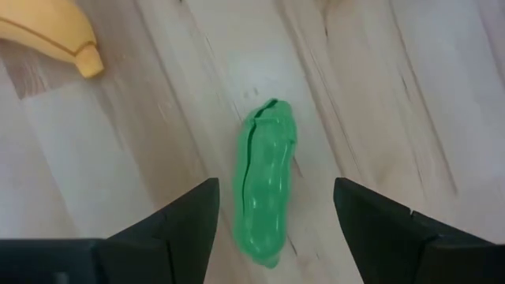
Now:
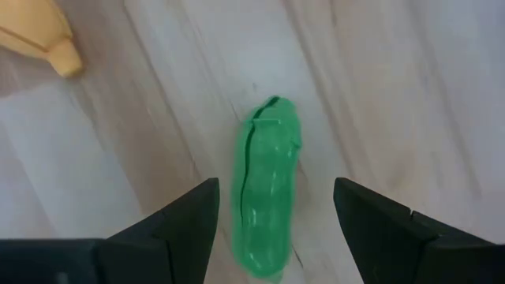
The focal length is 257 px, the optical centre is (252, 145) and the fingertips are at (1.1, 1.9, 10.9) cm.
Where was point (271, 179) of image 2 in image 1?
[270, 171]
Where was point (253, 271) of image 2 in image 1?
[252, 254]
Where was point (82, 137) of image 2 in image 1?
[100, 133]
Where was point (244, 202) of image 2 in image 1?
[245, 192]
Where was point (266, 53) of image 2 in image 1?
[266, 60]
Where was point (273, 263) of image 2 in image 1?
[270, 247]
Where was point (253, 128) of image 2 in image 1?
[254, 126]
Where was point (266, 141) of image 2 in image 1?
[265, 137]
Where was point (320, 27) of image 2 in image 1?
[314, 37]
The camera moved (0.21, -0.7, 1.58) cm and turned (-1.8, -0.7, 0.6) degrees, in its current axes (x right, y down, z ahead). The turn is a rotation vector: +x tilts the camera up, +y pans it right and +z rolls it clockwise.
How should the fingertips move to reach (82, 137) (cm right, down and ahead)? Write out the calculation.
Same point in image 1: (100, 133)
Lens distortion: small
Without the rotation = (100, 133) rotated by (1.8, 0.7, -0.6) degrees = (104, 127)
Parallax in x = 104 - 82 = 22 px
Pixels from centre = 104 - 252 = -148 px
Depth = (focal length * move right - pixels from centre * move ahead) / parallax = (257 * 0.21 - (-148) * 1.58) / 22 = (53.97 - (-233.84)) / 22 = 287.81 / 22 = 13.1 cm
Right of the camera = (x - centre x) * depth / focal length = (82 - 252) * 13.1 / 257 = -8.7 cm
Down from the camera = (y - centre y) * depth / focal length = (137 - 145) * 13.1 / 257 = -0.4 cm
From the fingertips = (right, down, depth) - fingertips = (-8.7, -0.4, 13.1) - (1.1, 1.9, 10.9) = (-9.8, -2.3, 2.2) cm
Between the fingers? no
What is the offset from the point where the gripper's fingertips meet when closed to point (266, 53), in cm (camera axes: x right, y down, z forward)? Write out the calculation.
Same point in image 1: (266, 60)
Lens distortion: small
Without the rotation = (266, 60) rotated by (1.8, 0.7, -0.6) degrees = (268, 51)
Parallax in x = 268 - 266 = 2 px, too small to triangulate
Depth: about 13.8 cm
Right of the camera = (x - centre x) * depth / focal length = (266 - 252) * 13.8 / 257 = 0.8 cm
Down from the camera = (y - centre y) * depth / focal length = (53 - 145) * 13.8 / 257 = -4.9 cm
From the fingertips = (right, down, depth) - fingertips = (0.8, -4.9, 13.8) - (1.1, 1.9, 10.9) = (-0.3, -6.8, 2.9) cm
Between the fingers? no
